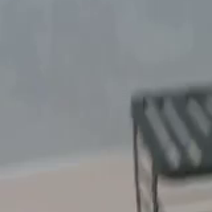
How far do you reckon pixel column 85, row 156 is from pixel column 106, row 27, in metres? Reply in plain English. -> A straight line from pixel column 85, row 156 to pixel column 106, row 27 would be 0.238 m long.
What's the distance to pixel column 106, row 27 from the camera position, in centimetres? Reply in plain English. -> Pixel column 106, row 27 is at a depth of 76.0 cm.
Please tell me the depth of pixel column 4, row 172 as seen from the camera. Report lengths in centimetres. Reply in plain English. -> Pixel column 4, row 172 appears at a camera distance of 78.5 cm.
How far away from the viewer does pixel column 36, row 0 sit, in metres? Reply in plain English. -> Pixel column 36, row 0 lies at roughly 0.727 m from the camera.
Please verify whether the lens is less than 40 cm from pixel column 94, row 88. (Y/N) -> N
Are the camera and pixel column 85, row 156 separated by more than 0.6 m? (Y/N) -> Y
